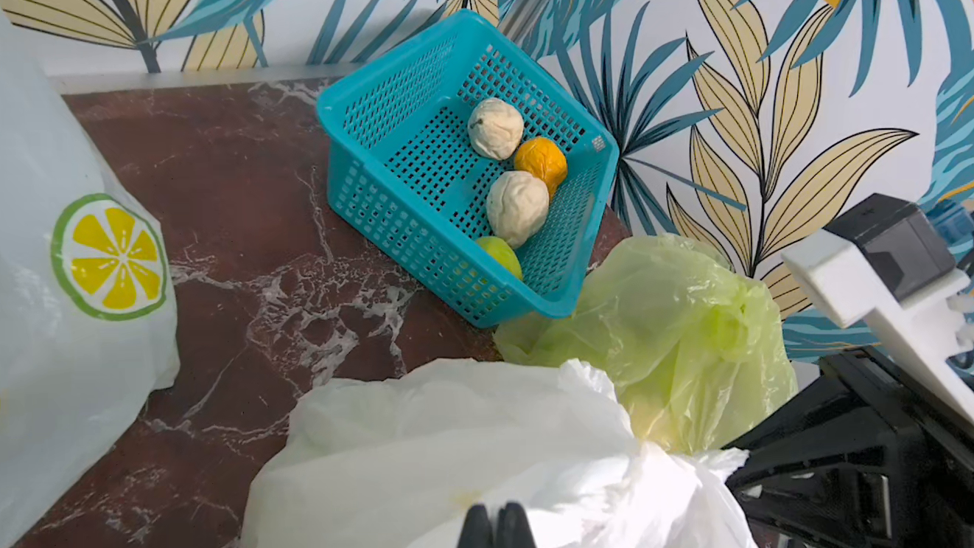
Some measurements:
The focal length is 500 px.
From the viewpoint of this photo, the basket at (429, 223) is 0.38 m away.
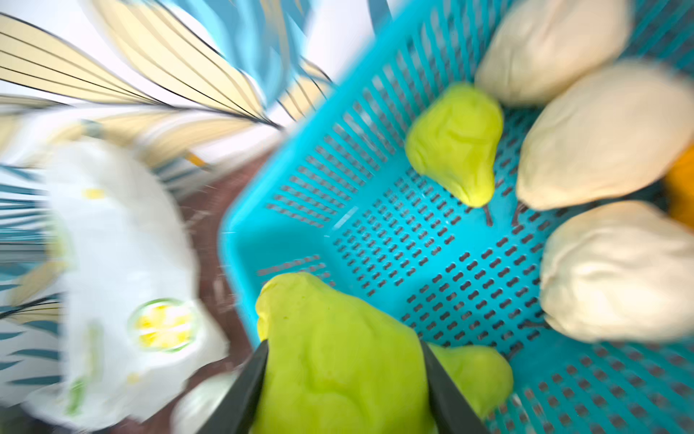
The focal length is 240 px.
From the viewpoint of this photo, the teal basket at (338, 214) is 0.27 m away.
